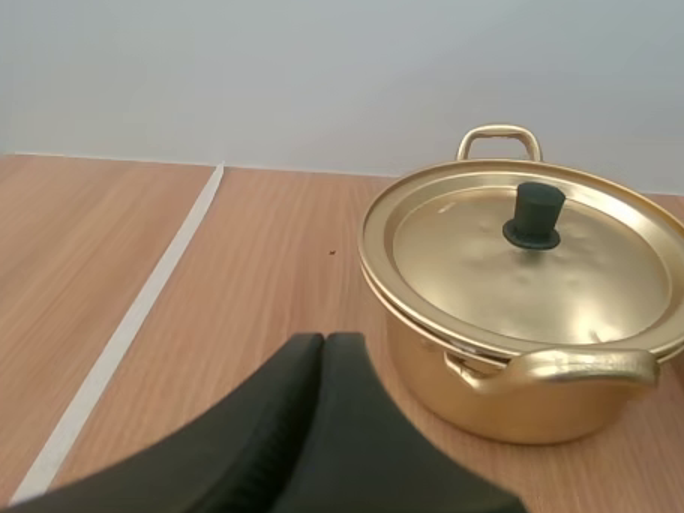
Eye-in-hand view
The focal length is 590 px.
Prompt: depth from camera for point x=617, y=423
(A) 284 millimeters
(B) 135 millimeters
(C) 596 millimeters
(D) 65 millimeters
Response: A

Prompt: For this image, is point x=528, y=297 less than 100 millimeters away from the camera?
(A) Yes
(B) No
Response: B

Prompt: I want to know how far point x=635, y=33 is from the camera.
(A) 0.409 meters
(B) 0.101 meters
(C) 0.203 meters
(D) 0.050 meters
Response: A

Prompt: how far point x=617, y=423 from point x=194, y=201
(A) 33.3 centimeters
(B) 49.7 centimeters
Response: A

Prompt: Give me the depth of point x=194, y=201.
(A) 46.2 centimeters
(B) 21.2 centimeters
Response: A

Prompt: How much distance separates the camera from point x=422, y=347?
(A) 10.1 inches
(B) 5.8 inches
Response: A

